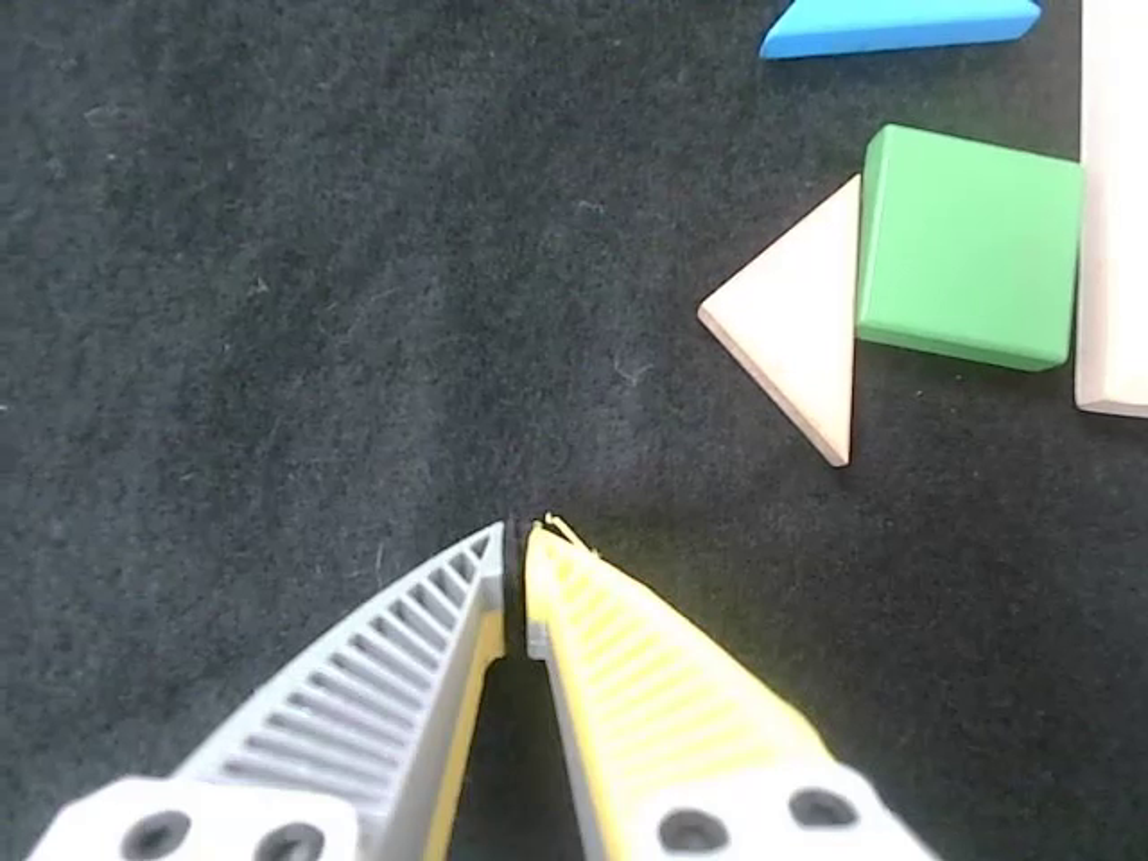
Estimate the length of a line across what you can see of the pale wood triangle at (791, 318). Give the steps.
Real size ~ 2.6 cm
Edges: (698, 315), (852, 321)
Size in pixels = sqrt((852 - 698)**2 + (321 - 315)**2) = 154 px
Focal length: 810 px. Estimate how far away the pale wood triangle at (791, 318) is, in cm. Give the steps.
Distance from the camera = focal length * real size / size in pixels = 810 * 2.6 / 154 = 13.7 cm
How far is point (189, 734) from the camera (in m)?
0.134
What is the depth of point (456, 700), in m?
0.101
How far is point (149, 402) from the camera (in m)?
0.138
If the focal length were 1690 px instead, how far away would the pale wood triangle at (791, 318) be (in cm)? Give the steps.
Distance from the camera = focal length * real size / size in pixels = 1690 * 2.6 / 154 = 28.5 cm
